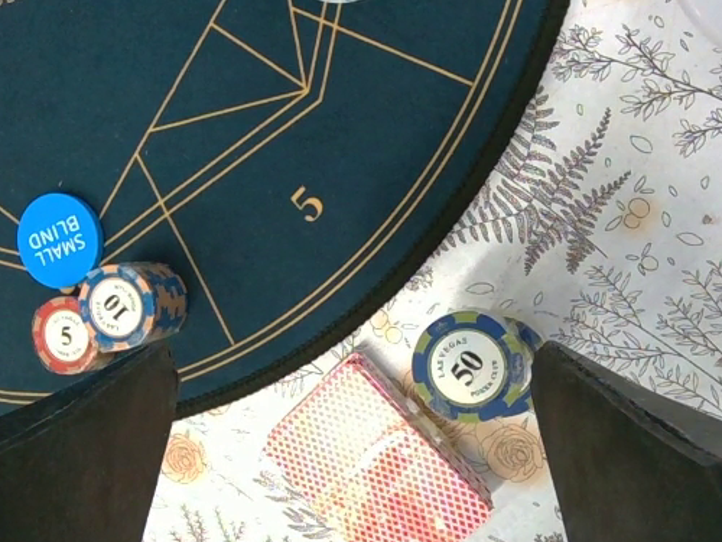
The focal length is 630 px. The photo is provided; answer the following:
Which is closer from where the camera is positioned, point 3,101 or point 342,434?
point 342,434

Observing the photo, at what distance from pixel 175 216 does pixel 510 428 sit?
0.19 meters

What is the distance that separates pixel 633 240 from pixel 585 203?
26mm

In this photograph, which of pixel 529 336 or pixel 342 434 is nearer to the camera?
pixel 529 336

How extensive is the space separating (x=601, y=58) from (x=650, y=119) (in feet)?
0.11

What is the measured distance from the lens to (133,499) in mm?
122

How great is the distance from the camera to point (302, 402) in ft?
0.95

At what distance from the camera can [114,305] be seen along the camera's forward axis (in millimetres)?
290

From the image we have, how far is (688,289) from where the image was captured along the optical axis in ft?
0.87

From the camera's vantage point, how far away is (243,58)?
30.1 cm

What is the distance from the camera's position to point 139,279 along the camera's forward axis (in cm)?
28.6

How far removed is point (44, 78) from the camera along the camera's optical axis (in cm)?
32.7

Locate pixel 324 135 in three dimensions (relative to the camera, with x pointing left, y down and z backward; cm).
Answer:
(1.7, -6.4, -29.4)

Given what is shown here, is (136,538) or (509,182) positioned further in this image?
(509,182)

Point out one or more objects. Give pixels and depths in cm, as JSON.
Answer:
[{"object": "red-backed cards", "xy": [380, 471], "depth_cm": 28.1}, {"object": "blue disc", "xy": [59, 237], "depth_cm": 32.5}]

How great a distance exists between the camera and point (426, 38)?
28.0cm

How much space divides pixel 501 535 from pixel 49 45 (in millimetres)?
336

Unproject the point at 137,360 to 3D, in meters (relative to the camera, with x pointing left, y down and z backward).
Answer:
(0.046, 0.018, -0.128)
